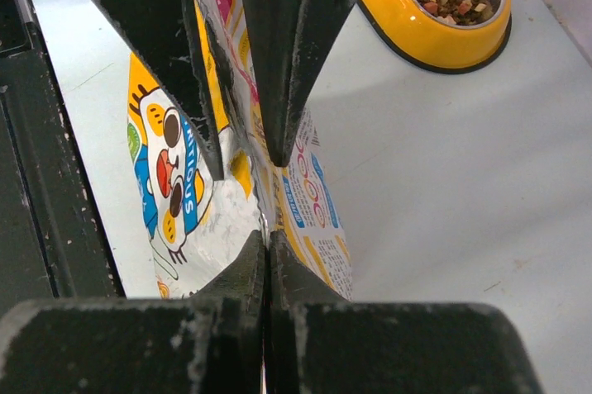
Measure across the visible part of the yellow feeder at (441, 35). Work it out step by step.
Actual size ~ 19.0 cm
Opposite edges: (380, 35), (508, 35)
Size in pixels = 508 - 380 = 128 px
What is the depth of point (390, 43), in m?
0.494
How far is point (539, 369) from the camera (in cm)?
39.3
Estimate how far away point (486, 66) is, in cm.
50.1
